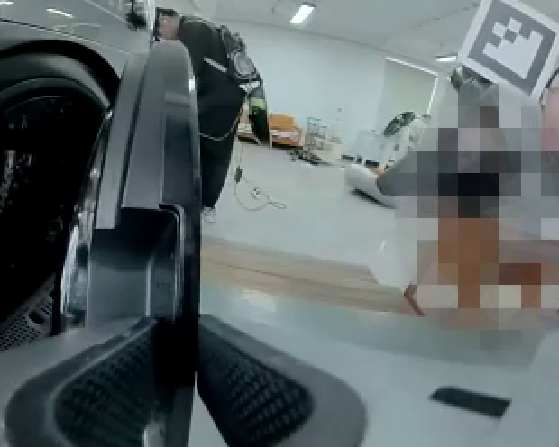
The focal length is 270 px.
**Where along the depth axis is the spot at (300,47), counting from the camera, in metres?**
approx. 5.482 m

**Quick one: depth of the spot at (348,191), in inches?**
approx. 164.0 in

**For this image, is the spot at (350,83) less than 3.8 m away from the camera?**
nope

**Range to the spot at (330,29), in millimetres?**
approx. 5235 mm

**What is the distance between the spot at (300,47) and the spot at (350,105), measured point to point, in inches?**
approx. 68.1 in

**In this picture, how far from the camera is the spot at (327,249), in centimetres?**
approx. 221.7 cm

